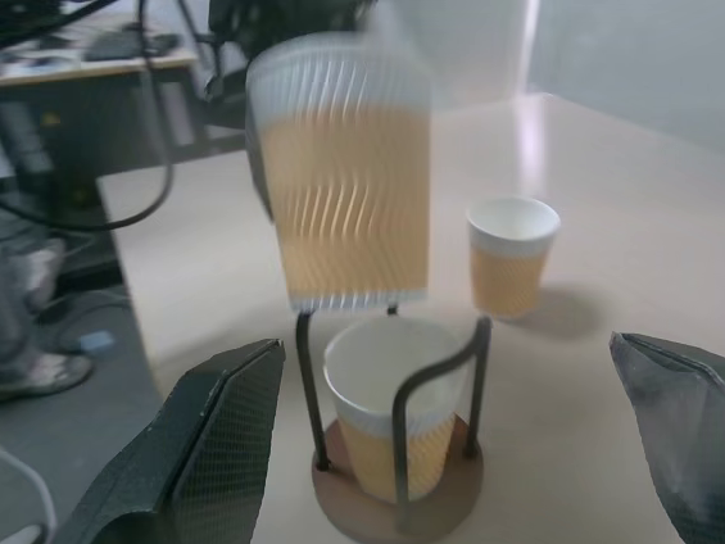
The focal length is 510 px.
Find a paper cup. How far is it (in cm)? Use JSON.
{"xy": [513, 230], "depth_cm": 41.0}
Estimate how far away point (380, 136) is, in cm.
18.6
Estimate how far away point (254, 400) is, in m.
0.084
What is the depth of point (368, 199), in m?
0.190
